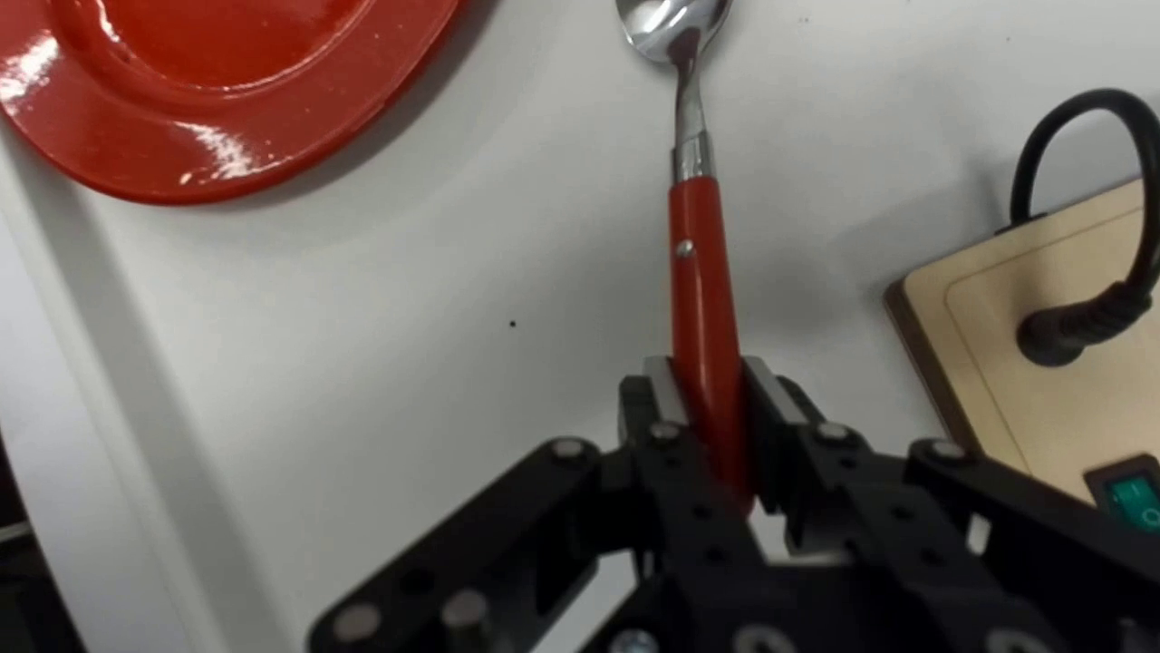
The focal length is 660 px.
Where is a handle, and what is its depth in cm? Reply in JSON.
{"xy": [707, 352], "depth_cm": 15.5}
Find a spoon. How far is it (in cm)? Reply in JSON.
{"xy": [702, 302], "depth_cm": 16.0}
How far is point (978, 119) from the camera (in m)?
0.20
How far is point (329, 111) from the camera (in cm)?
23.2
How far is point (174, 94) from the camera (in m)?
0.26
